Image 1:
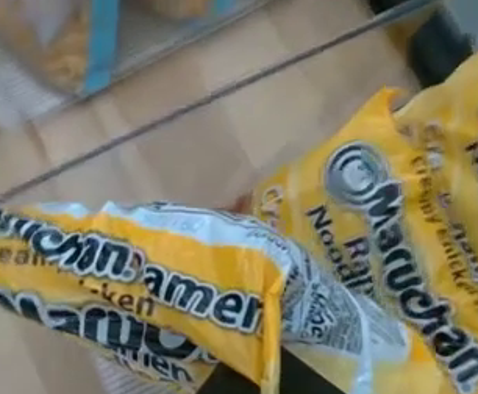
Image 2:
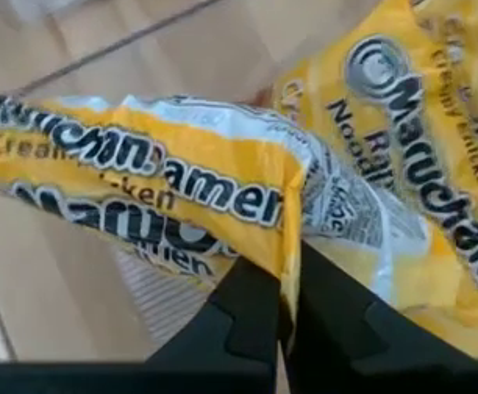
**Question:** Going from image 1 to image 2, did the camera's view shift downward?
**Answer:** yes

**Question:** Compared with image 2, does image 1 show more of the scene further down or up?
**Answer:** up

